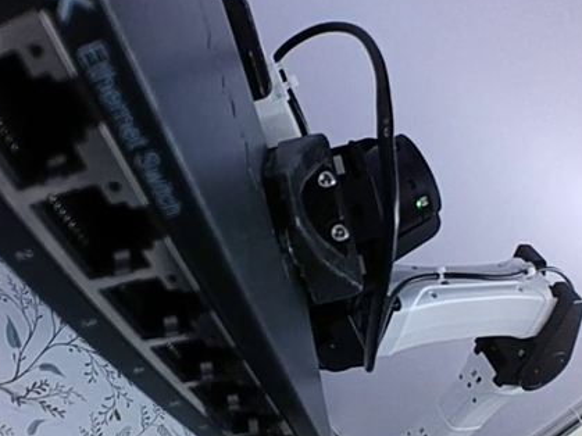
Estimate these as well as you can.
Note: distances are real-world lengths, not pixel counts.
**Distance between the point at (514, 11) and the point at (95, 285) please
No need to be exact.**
836mm

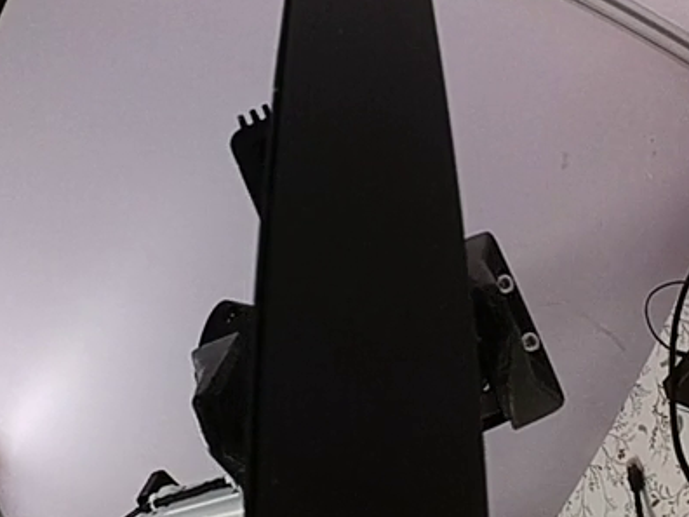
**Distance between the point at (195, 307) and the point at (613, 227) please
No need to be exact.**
507mm

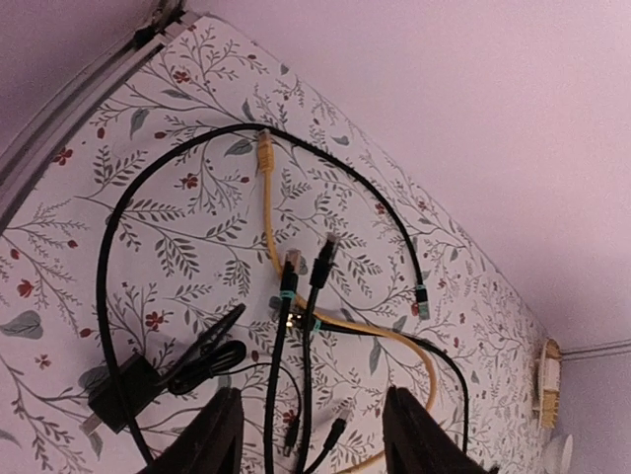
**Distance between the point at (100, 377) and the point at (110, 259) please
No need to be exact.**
83mm

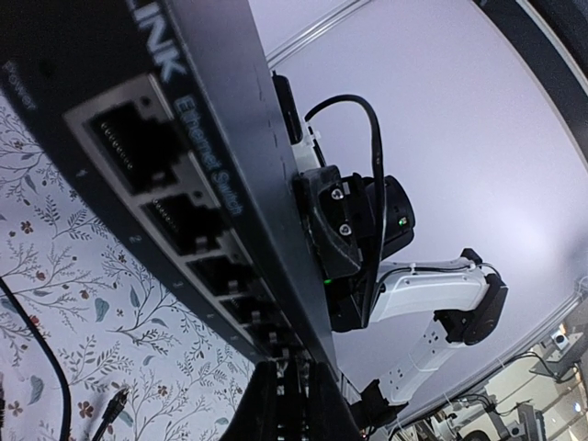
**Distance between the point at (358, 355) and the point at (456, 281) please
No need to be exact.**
529mm

